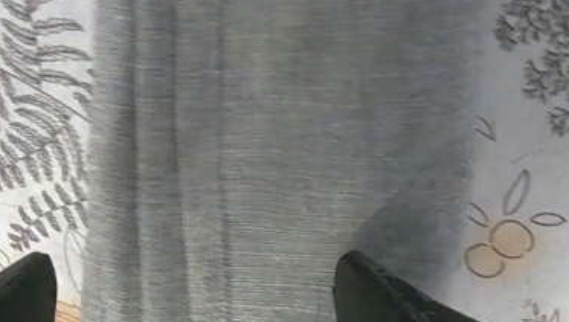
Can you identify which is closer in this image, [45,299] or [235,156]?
[45,299]

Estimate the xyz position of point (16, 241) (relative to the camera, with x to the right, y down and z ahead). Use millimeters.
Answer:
(-81, 24, 190)

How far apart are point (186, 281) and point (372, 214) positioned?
49 mm

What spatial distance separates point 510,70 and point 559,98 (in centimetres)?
1.2

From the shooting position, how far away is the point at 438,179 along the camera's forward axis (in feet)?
0.518

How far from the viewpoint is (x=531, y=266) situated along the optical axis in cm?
16.2

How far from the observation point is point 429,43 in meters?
0.150

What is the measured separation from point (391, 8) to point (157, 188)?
6.8 cm

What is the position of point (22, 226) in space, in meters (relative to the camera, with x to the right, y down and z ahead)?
(-0.079, 0.020, 0.188)

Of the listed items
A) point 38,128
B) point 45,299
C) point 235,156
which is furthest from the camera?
point 38,128

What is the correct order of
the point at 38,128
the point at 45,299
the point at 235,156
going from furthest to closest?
the point at 38,128 > the point at 235,156 > the point at 45,299

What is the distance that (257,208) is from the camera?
0.159 meters

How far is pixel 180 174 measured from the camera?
0.523 feet

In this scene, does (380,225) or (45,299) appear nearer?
(45,299)

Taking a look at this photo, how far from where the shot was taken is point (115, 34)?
0.511 ft

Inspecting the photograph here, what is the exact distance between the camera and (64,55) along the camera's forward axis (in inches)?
6.78

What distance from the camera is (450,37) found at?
0.492 feet

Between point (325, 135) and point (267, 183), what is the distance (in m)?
0.018

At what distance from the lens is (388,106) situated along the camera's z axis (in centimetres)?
15.3

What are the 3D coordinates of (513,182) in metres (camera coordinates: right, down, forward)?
(0.051, 0.005, 0.158)

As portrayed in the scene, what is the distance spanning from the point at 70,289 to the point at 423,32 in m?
0.121

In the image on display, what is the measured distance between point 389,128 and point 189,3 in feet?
0.175

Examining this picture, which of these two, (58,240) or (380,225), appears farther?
(58,240)
